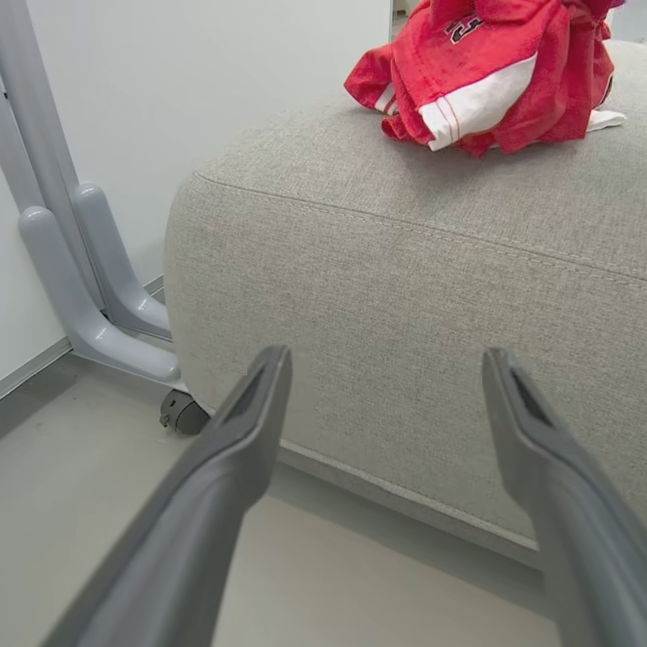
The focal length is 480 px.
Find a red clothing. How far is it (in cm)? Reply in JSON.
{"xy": [487, 76], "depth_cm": 25.8}
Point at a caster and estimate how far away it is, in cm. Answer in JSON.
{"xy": [183, 416], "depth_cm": 52.4}
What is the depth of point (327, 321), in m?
0.307
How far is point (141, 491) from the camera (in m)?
0.483
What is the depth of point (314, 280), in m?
0.303
